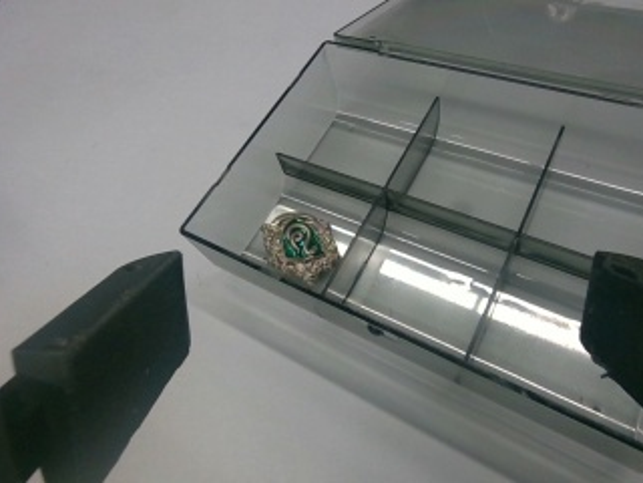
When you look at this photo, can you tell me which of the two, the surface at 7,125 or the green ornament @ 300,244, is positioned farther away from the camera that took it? The surface at 7,125
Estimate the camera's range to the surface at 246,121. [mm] Approx. 271 mm
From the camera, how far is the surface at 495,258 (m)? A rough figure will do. Approx. 0.19 m
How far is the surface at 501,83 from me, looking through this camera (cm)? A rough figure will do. Approx. 19 cm
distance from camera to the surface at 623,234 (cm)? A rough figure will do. Approx. 18 cm
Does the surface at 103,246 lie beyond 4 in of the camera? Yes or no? Yes
